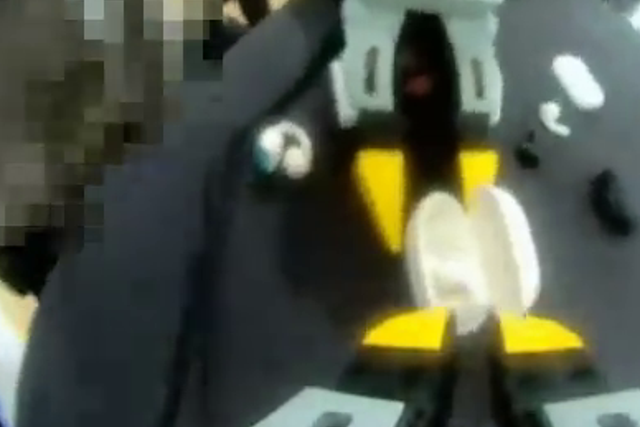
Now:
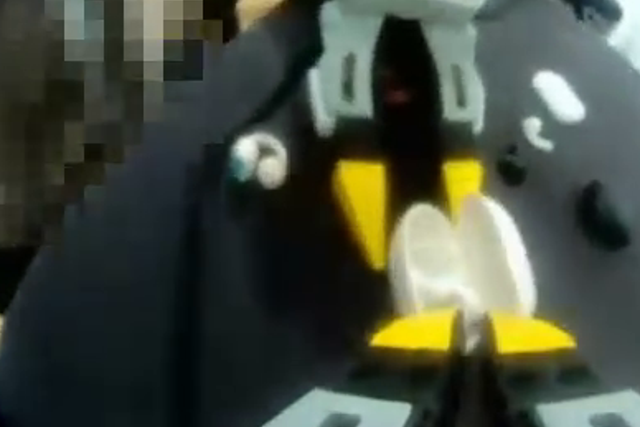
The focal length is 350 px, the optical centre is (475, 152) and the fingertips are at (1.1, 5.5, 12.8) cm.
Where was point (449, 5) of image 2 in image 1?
[469, 1]
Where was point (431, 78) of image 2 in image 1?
[450, 70]
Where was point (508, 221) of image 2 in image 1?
[520, 213]
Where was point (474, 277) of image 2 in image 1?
[485, 267]
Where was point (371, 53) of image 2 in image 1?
[393, 47]
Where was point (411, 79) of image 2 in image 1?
[432, 66]
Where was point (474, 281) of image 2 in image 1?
[484, 271]
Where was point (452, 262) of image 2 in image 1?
[465, 251]
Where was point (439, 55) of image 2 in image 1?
[459, 48]
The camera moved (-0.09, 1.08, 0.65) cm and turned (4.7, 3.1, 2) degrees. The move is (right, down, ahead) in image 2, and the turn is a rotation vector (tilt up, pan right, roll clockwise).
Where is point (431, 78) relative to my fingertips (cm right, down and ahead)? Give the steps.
Same point in image 1: (450, 70)
Lens distortion: small
With the camera's turn undone = (450, 70) rotated by (-4.7, -3.1, -2) degrees = (429, 101)
Shift in y = 101 - 78 = 23 px
Pixels from centre = 101 - 152 = -51 px
Depth = (focal length * move down - pixels from centre * move ahead) / shift = (350 * 1.08 - (-51) * 0.65) / 23 = (378 - (-33.15)) / 23 = 411.15 / 23 = 17.9 cm
Right of the camera = (x - centre x) * depth / focal length = (431 - 475) * 17.9 / 350 = -2.3 cm
Down from the camera = (y - centre y) * depth / focal length = (78 - 152) * 17.9 / 350 = -3.8 cm
Offset = (right, down, depth) - fingertips = (-2.3, -3.8, 17.9) - (1.1, 5.5, 12.8) = (-3.4, -9.3, 5.1) cm
Is that point where the fingertips would close? no
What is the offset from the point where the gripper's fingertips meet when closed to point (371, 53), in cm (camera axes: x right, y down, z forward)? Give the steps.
Same point in image 1: (393, 47)
Lens distortion: small
With the camera's turn undone = (393, 47) rotated by (-4.7, -3.1, -2) degrees = (372, 80)
Shift in y = 80 - 53 = 27 px
Pixels from centre = 80 - 152 = -72 px
Depth = (focal length * move down - pixels from centre * move ahead) / shift = (350 * 1.08 - (-72) * 0.65) / 27 = (378 - (-46.8)) / 27 = 424.8 / 27 = 15.7 cm
Right of the camera: about -4.9 cm
Down from the camera: about -4.7 cm
Offset = (right, down, depth) - fingertips = (-4.9, -4.7, 15.7) - (1.1, 5.5, 12.8) = (-6.0, -10.2, 2.9) cm
Is that point where the fingertips would close? no
